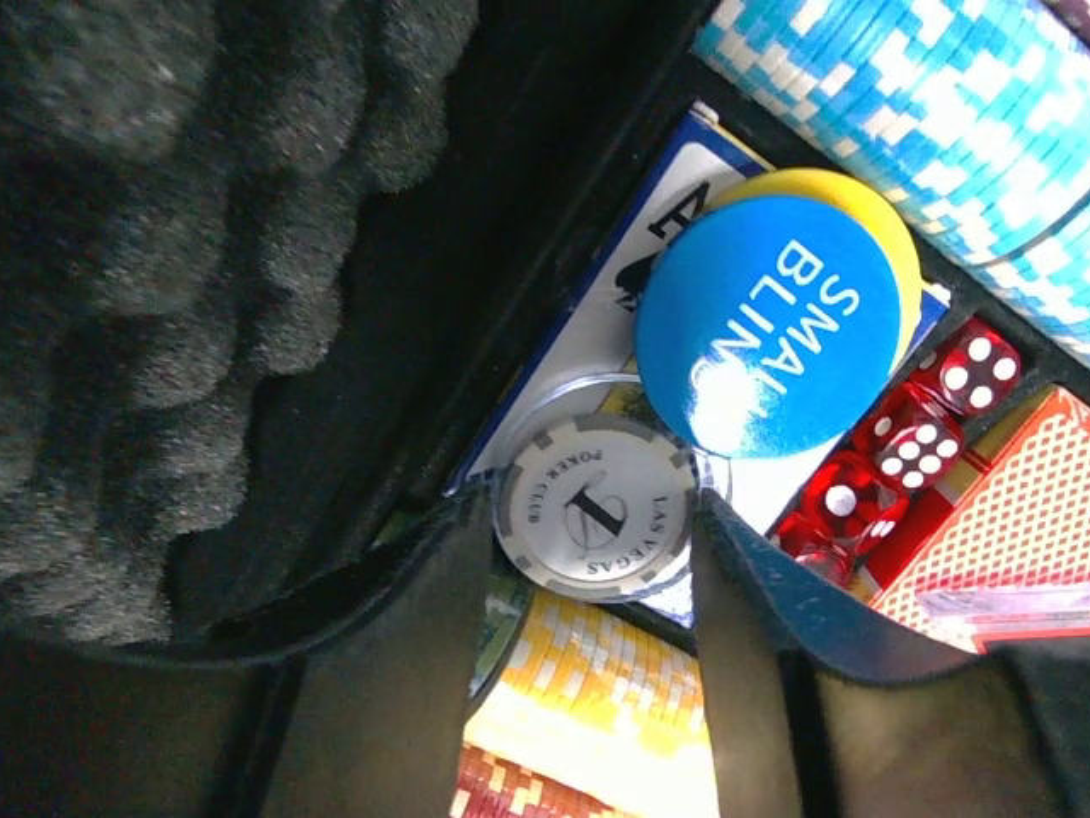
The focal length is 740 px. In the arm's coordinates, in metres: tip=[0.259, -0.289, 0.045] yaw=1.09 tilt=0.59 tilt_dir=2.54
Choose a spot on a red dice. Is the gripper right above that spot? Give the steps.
Red dice: pixel (976, 365)
Where the gripper would land: (591, 499)
Offset right in the picture ≈ 0.081 m
Offset up in the picture ≈ 0.025 m
Picture right, in the arm's axes = (cos(yaw), sin(yaw)) = (cos(1.09), sin(1.09)) = (0.462, 0.887)
Picture up, in the arm's axes = (-sin(yaw), cos(yaw)) = (-0.887, 0.462)
Move = offset right × picture right + offset up × picture up = 0.081 × (0.462, 0.887) + 0.025 × (-0.887, 0.462) = (0.015, 0.083) m
Target = tip + move = (0.259, -0.289) + (0.015, 0.083) = (0.274, -0.206) m
Distance to move = √(0.015² + 0.083²) = 0.084 m
Lined up (within 0.02 m)? 0.084 ≥ 0.02, so no
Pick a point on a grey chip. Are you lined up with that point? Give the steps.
Grey chip: pixel (596, 505)
Where the gripper would land: (591, 499)
Offset right in the picture ≈ 0.000 m
Offset up in the picture ≈ 0.001 m
Picture right, in the arm's axes = (cos(yaw), sin(yaw)) = (cos(1.09), sin(1.09)) = (0.462, 0.887)
Picture up, in the arm's axes = (-sin(yaw), cos(yaw)) = (-0.887, 0.462)
Move = offset right × picture right + offset up × picture up = 0.000 × (0.462, 0.887) + 0.001 × (-0.887, 0.462) = (-0.001, 0.000) m
Target = tip + move = (0.259, -0.289) + (-0.001, 0.000) = (0.258, -0.289) m
Distance to move = √((-0.001)² + 0.000²) = 0.001 m
Lined up (within 0.02 m)? 0.001 < 0.02, so yes
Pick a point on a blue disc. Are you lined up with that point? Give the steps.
Blue disc: pixel (770, 326)
Where the gripper would land: (591, 499)
Offset right in the picture ≈ 0.033 m
Offset up in the picture ≈ 0.036 m
Picture right, in the arm's axes = (cos(yaw), sin(yaw)) = (cos(1.09), sin(1.09)) = (0.462, 0.887)
Picture up, in the arm's axes = (-sin(yaw), cos(yaw)) = (-0.887, 0.462)
Move = offset right × picture right + offset up × picture up = 0.033 × (0.462, 0.887) + 0.036 × (-0.887, 0.462) = (-0.017, 0.046) m
Target = tip + move = (0.259, -0.289) + (-0.017, 0.046) = (0.242, -0.243) m
Distance to move = √((-0.017)² + 0.046²) = 0.049 m
Lined up (within 0.02 m)? 0.049 ≥ 0.02, so no
